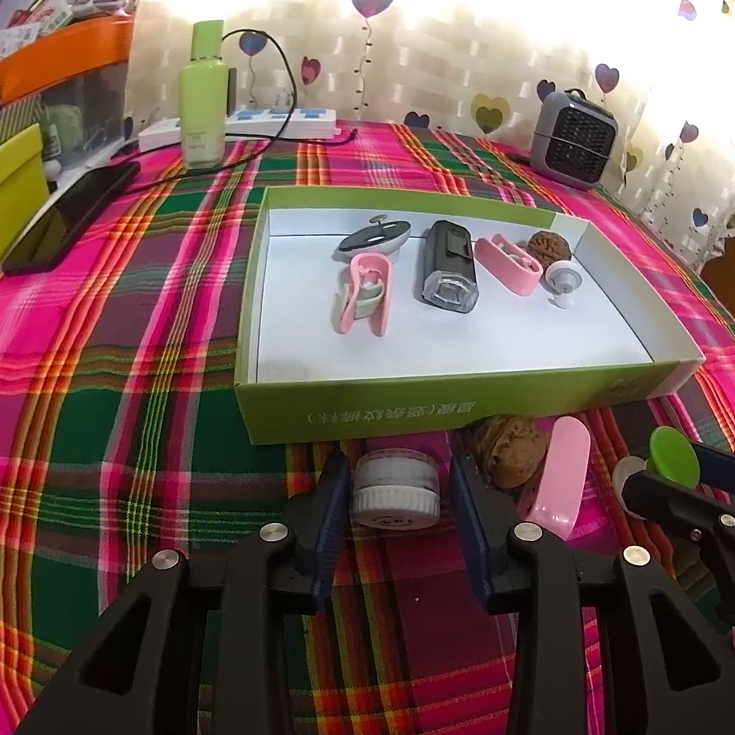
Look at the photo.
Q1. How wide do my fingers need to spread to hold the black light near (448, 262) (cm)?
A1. 2.9

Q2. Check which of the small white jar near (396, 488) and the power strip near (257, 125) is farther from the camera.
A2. power strip

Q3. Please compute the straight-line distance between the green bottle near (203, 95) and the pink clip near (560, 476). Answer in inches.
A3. 15.0

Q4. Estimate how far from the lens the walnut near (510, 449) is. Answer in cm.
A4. 12.0

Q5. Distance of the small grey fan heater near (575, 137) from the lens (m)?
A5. 0.373

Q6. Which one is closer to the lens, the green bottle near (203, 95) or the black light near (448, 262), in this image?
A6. black light

